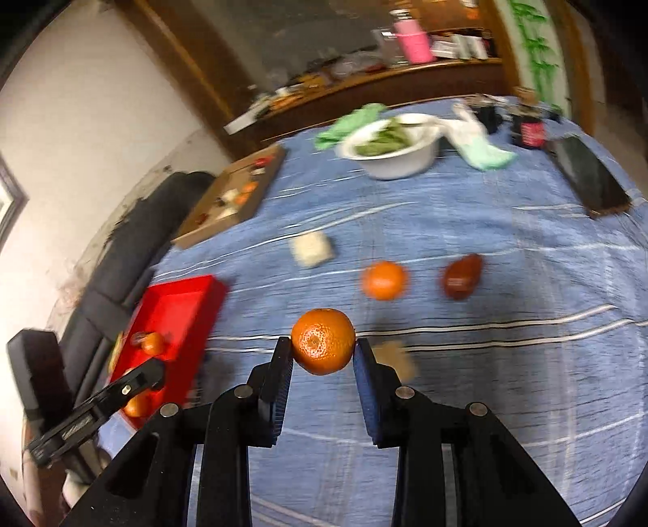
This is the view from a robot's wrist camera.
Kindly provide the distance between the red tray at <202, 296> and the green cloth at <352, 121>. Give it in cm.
Straight line: 45.8 cm.
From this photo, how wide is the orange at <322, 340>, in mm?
About 30 mm, judging by the image.
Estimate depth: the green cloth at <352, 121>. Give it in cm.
It's 46.0 cm away.
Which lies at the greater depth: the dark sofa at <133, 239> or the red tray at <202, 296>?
The dark sofa, I'd say.
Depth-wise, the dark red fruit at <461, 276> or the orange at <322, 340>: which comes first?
Pretty sure it's the orange.
